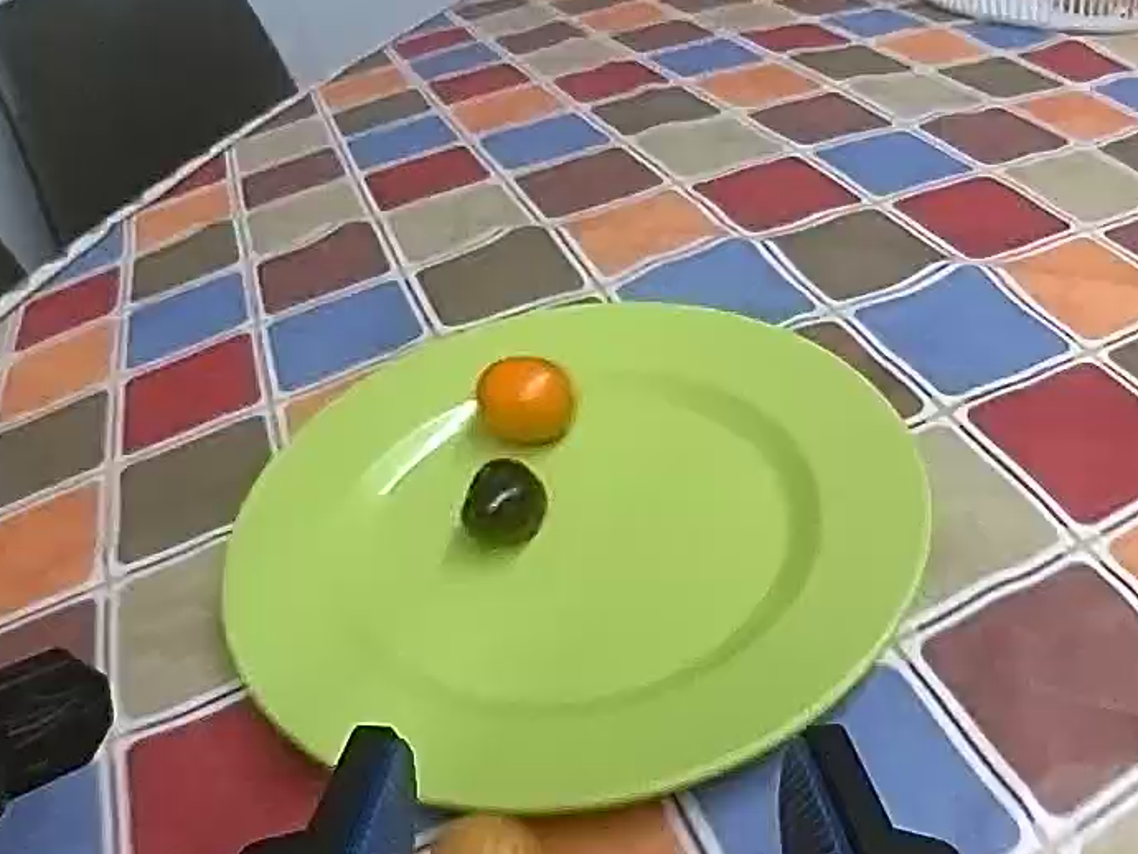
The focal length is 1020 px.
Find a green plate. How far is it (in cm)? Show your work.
Pixel: (733, 541)
Edge pixels: (224, 628), (926, 487)
Size in the image = sqrt((926 - 224)^2 + (628 - 487)^2) = 716 px
True size: about 21.5 cm
Depth = focal length * true size / size in the image = 1020 * 21.5 / 716 = 30.6 cm
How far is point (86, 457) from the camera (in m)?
0.409
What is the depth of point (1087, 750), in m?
0.240
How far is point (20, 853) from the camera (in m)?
0.255
